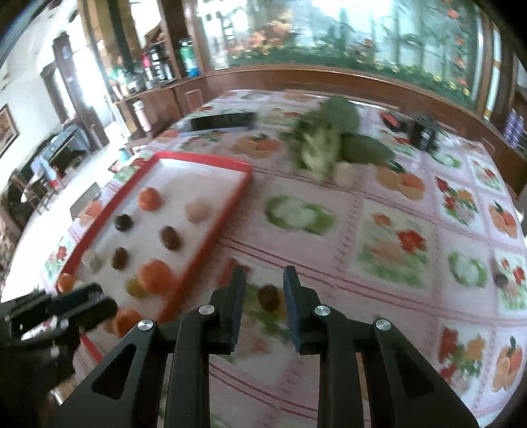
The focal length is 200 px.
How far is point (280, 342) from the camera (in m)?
0.150
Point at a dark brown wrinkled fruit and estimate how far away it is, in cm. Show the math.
Position in the image: (267, 295)
Edge pixels: (258, 301), (279, 296)
Apparent size = sqrt((279 - 258)^2 + (301 - 296)^2) = 22 px
Real size ≈ 1.9 cm
Depth = focal length * real size / apparent size = 200 * 1.9 / 22 = 17.3 cm
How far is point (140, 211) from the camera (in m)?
0.266
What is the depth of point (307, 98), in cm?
44.2
